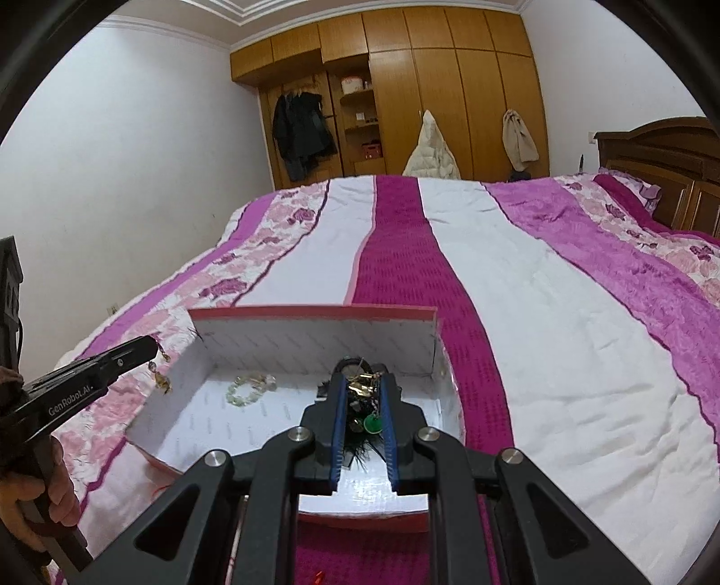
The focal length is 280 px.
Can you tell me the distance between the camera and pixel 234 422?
23.8 cm

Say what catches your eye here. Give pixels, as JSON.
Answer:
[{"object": "pale green bead bracelet", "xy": [249, 389]}, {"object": "green pendant", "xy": [372, 422]}]

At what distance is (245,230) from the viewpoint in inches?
39.72

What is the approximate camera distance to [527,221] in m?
0.753

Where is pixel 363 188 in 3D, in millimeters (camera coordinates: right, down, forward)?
(14, -513, 1063)

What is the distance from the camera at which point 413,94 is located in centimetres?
182.5

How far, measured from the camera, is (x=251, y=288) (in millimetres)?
514

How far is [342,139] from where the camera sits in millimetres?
2572

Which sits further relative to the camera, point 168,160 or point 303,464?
point 168,160

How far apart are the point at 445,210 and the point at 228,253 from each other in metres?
0.754

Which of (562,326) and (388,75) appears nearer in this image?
(562,326)

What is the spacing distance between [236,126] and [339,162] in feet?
3.989

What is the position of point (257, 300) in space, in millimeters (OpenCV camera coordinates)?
(-180, -21, 461)

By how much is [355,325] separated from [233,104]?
311.1 centimetres

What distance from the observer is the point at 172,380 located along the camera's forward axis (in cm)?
24.4

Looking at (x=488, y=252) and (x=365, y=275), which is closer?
(x=365, y=275)

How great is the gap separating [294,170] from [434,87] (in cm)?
175.9

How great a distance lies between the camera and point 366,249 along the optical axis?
2.104 ft
